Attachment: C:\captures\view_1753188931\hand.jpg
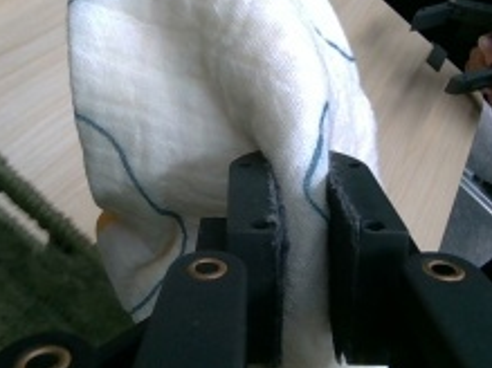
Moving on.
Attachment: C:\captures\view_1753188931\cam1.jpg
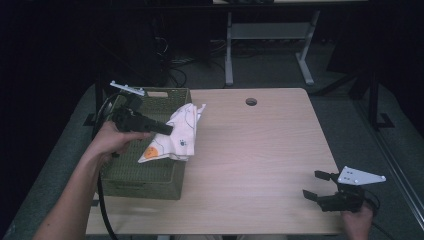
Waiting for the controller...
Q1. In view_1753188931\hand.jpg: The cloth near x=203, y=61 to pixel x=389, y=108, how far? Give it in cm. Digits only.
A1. 44.1

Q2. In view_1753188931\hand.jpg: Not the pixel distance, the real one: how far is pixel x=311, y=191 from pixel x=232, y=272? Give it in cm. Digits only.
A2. 2.7

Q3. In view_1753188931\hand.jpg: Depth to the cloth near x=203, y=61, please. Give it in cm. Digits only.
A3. 10.0

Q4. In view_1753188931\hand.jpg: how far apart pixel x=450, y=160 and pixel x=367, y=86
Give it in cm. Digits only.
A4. 12.0

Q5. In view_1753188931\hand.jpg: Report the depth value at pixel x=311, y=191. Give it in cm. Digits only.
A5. 9.1

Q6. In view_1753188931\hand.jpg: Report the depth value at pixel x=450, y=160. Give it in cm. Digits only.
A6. 51.7

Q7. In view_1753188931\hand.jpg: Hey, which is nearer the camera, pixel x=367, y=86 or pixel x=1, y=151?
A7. pixel x=1, y=151

